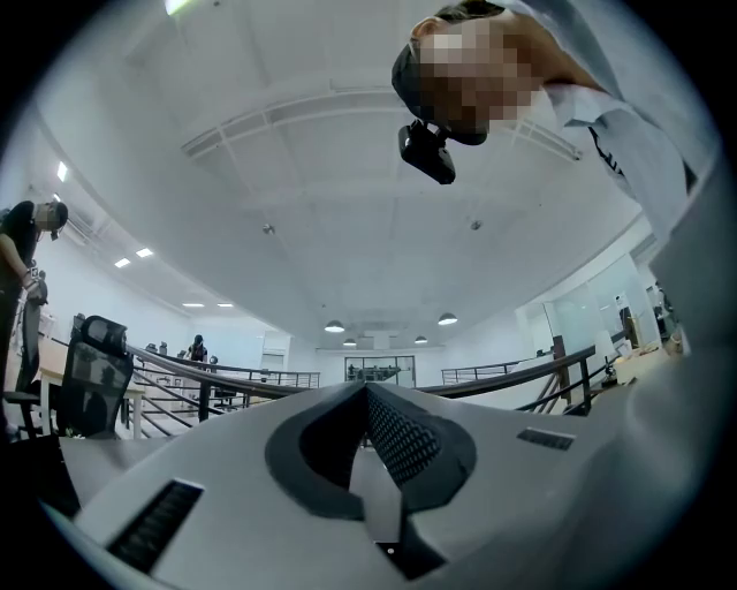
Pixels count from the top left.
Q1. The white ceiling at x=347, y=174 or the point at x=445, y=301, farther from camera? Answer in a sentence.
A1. Measured from the camera, the farther of the white ceiling at x=347, y=174 and the point at x=445, y=301 is the point at x=445, y=301.

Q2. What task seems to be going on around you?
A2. Unclear; someone is leaning over nearby

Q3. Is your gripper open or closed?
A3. It looks closed or nearly closed

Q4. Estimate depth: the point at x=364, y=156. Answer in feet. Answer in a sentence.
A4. In this image, the depth of the point at x=364, y=156 is roughly 6.4 feet.

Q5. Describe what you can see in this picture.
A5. A fisheye view of a bright white indoor space with dark railings, a black mesh office chair, a person in a light top wearing head-mounted gear leaning in at the upper right, and another person in dark clothes standing at the left.

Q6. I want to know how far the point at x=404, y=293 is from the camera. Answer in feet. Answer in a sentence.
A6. From the lens, the point at x=404, y=293 is about 17.9 feet away.

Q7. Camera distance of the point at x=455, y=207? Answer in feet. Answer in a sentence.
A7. In camera coordinates, the point at x=455, y=207 has a depth of 8.9 feet.

